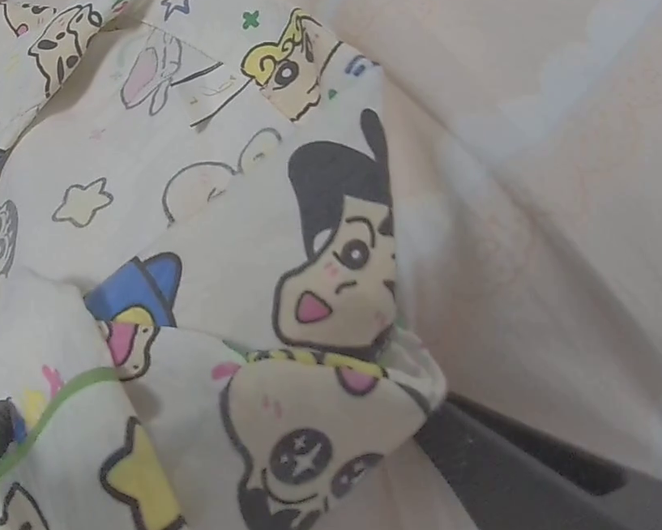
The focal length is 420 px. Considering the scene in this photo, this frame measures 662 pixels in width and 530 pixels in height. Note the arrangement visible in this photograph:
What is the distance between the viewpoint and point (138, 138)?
0.431 feet

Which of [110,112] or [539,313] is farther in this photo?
[110,112]

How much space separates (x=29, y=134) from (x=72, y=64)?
0.119ft

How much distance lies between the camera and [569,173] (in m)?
0.104

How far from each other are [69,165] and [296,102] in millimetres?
91

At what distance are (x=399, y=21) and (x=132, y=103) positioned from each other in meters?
0.101

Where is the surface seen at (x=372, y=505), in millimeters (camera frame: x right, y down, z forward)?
(11, 50, 86)

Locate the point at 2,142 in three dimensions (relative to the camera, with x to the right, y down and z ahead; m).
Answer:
(-0.137, -0.050, 0.135)

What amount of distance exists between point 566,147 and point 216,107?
102 millimetres

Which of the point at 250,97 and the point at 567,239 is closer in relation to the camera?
the point at 567,239

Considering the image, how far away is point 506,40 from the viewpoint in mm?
122

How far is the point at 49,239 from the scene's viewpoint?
119 millimetres

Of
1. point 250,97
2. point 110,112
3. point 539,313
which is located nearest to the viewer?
point 539,313

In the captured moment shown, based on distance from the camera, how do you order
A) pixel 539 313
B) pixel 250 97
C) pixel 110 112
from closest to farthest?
pixel 539 313
pixel 250 97
pixel 110 112

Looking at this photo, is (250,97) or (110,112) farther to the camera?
(110,112)

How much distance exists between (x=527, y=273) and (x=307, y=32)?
90mm

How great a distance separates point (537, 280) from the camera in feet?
0.312

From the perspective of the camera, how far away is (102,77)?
0.151 m

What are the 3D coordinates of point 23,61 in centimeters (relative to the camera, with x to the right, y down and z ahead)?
(-13.2, -8.9, 13.7)

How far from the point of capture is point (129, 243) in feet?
0.376

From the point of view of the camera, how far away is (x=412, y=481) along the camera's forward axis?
0.284ft

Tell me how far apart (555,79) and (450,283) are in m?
0.070

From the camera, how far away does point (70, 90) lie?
148 mm
